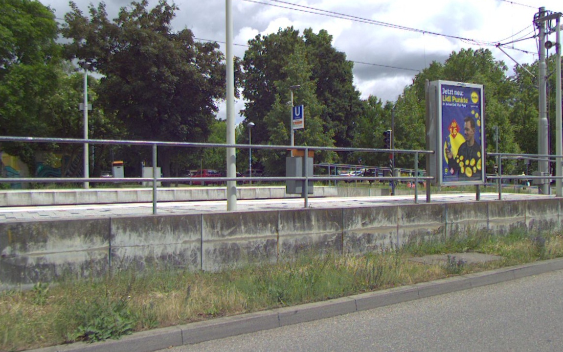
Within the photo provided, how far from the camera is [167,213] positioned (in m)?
6.08

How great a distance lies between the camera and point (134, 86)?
849 inches

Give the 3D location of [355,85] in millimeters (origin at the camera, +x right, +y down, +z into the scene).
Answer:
(5573, -6617, 37118)

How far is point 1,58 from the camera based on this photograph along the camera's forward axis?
22110 mm

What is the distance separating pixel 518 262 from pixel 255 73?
32067 millimetres

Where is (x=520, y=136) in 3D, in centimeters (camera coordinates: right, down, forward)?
(3146, -509, 6614)

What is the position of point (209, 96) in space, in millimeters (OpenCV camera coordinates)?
(-4080, -4262, 26622)

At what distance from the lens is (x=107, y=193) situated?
14.2 metres

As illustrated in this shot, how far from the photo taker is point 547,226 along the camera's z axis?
10.1m

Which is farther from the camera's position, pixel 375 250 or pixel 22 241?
pixel 375 250

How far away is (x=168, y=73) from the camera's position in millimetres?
21590

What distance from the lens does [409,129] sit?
34935 mm

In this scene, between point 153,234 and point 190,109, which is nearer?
point 153,234

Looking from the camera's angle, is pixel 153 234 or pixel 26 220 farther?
pixel 153 234

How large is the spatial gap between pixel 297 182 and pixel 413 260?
1.99 metres

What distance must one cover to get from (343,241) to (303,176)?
3.91ft

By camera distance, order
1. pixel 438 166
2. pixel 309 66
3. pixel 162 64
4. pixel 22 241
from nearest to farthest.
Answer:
pixel 22 241 < pixel 438 166 < pixel 162 64 < pixel 309 66

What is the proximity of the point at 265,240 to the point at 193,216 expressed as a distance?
1158 mm

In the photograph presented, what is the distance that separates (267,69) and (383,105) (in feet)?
38.8

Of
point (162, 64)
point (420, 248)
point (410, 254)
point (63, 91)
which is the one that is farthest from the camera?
point (63, 91)

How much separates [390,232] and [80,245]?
500 centimetres

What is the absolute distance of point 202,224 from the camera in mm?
6370

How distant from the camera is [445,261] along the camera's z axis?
666cm
